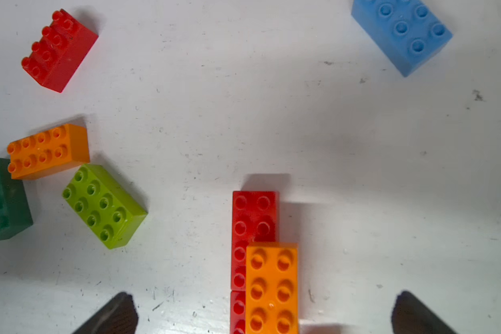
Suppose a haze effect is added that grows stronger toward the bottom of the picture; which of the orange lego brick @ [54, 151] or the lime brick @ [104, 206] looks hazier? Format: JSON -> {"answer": "the lime brick"}
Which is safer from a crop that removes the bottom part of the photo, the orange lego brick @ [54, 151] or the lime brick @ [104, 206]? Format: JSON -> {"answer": "the orange lego brick"}
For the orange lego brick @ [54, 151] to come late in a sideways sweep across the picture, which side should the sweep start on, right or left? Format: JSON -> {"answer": "right"}
